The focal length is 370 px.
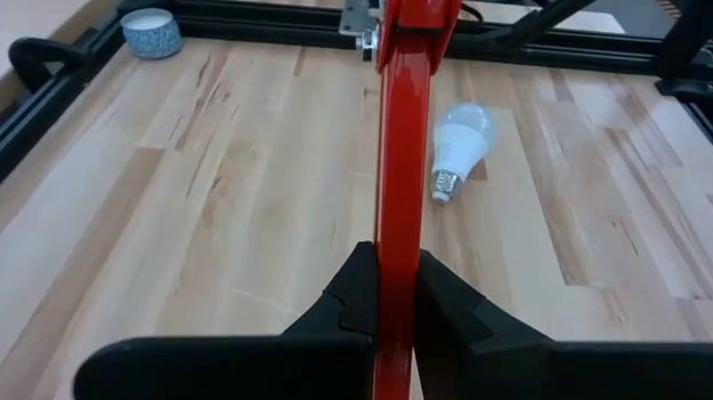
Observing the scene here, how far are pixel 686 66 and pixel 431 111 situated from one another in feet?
1.186

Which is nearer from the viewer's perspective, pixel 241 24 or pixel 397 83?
pixel 397 83

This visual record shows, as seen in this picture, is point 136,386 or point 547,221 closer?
point 136,386

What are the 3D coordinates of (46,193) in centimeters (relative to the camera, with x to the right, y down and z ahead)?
(-27.8, -0.6, 32.9)

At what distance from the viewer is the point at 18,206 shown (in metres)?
0.319

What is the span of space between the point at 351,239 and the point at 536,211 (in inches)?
7.05

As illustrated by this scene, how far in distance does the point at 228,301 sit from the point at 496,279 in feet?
0.697

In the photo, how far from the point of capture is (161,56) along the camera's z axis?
0.467 m

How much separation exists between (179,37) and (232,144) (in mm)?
209

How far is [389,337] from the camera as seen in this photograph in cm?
8.9

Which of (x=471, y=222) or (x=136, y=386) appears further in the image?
(x=471, y=222)

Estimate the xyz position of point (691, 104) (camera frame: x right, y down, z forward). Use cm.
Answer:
(43.3, -12.4, 47.0)

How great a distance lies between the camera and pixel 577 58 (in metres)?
0.499

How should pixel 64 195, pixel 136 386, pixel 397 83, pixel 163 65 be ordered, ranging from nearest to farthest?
pixel 136 386 → pixel 397 83 → pixel 64 195 → pixel 163 65

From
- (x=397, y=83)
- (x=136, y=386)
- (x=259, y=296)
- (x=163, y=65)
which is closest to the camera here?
(x=136, y=386)

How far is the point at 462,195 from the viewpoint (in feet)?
1.165

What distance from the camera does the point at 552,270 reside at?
308 millimetres

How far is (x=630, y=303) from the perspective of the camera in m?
0.293

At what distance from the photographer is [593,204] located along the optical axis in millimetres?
357

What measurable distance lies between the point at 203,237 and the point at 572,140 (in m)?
0.400

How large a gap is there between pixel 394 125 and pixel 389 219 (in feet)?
0.070

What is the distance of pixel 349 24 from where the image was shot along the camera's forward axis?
0.501 m

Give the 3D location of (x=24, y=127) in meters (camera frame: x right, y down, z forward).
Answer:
(-0.322, -0.071, 0.357)
